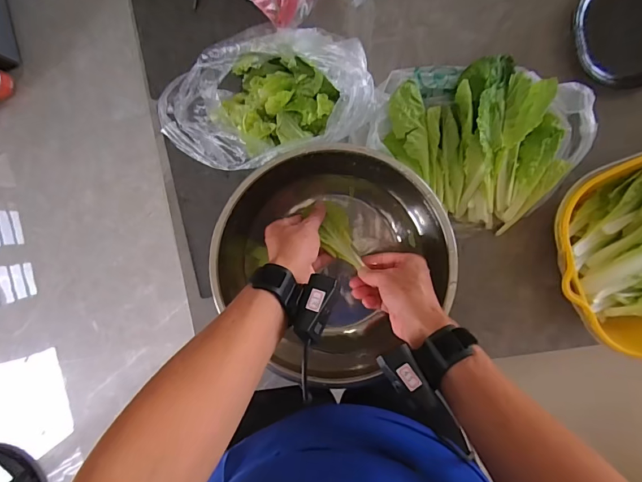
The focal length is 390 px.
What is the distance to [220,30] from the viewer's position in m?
0.568

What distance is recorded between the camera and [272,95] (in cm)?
52.1

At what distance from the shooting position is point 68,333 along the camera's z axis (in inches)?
54.48

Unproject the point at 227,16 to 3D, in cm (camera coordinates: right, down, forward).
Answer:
(-13.6, -32.4, 56.3)

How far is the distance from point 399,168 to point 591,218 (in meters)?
0.256

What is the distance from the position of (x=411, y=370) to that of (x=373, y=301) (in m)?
0.139

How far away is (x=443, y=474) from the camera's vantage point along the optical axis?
0.409 metres

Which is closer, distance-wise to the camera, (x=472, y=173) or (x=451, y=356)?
(x=451, y=356)

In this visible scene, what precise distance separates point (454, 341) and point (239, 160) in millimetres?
338

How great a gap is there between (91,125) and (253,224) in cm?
104.6

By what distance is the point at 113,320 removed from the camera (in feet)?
4.441

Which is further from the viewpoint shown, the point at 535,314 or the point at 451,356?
the point at 535,314

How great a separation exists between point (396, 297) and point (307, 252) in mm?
115

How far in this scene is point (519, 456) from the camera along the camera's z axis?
333 mm

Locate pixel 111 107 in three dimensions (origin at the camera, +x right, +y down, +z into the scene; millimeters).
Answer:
(-717, -456, 1311)

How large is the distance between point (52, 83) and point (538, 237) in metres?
1.605

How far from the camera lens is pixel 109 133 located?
1306 millimetres

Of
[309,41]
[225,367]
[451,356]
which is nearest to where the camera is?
[225,367]

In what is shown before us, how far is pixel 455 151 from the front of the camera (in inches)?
20.98

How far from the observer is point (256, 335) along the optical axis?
0.372m

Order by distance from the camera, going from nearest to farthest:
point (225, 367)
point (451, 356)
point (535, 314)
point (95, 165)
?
point (225, 367) < point (451, 356) < point (535, 314) < point (95, 165)

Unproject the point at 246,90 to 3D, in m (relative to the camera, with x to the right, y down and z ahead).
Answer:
(-0.104, -0.208, 0.542)
